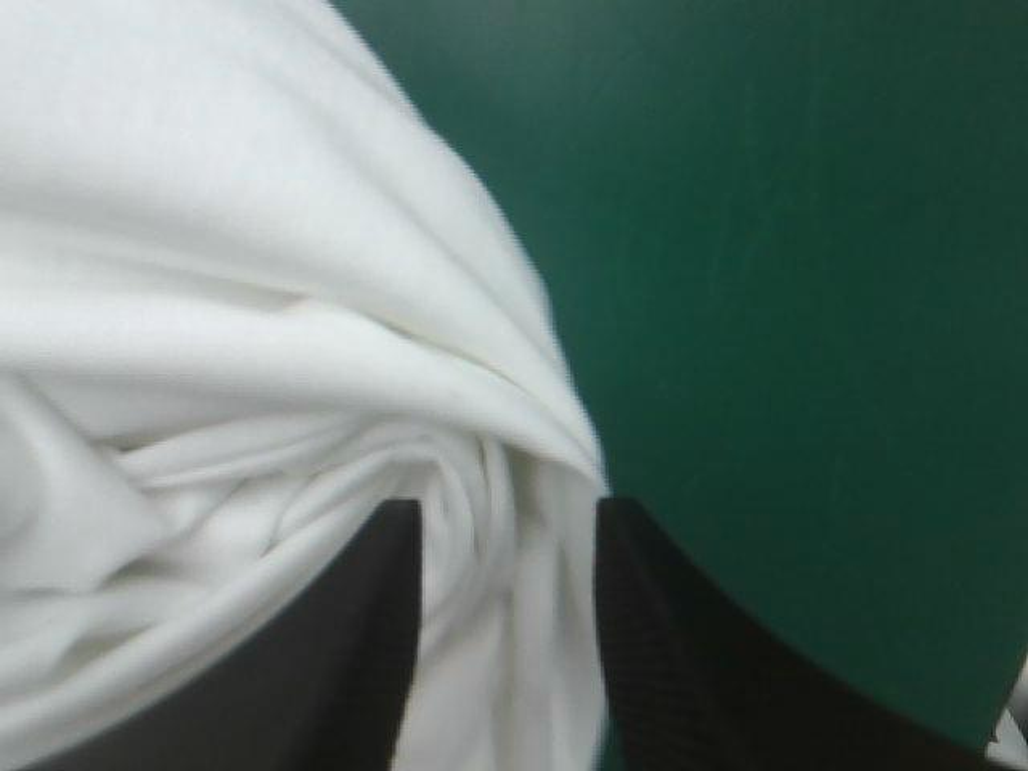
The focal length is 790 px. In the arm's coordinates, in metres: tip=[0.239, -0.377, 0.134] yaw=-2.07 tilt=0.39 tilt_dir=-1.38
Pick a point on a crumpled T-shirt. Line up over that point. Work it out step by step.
Crumpled T-shirt: pixel (243, 289)
Going straight down, the gripper lands at: (478, 509)
Offset right in the image ≈ -0.037 m
Offset up in the image ≈ 0.040 m
Image right, in the arm's axes = (cos(yaw), sin(yaw)) = (cos(-2.07), sin(-2.07)) = (-0.479, -0.878)
Image up, in the arm's axes = (-sin(yaw), cos(yaw)) = (0.878, -0.479)
Move = offset right · image right + offset up · image up = -0.037 · (-0.479, -0.878) + 0.040 · (0.878, -0.479) = (0.053, 0.013) m
Goal = tip + move = (0.239, -0.377) + (0.053, 0.013) = (0.292, -0.364) m
Distance to move = √(0.053² + 0.013²) = 0.055 m
Already lined up (within 0.02 m)? 0.055 ≥ 0.02, so no
